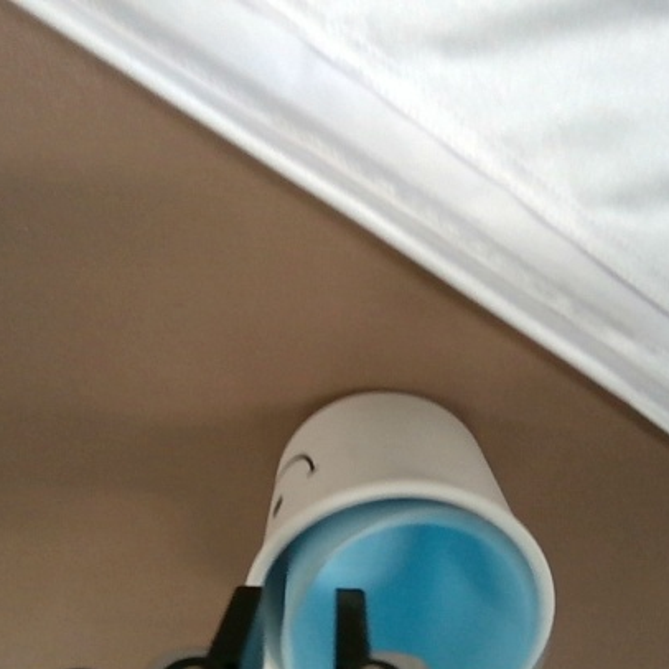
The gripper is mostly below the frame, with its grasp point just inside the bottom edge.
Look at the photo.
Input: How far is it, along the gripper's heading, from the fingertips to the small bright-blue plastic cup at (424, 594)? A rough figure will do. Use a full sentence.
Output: Along the gripper's pointing direction, the small bright-blue plastic cup at (424, 594) lies ahead of the fingertips by 81 millimetres.
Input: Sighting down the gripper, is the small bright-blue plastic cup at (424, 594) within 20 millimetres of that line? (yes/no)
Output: no
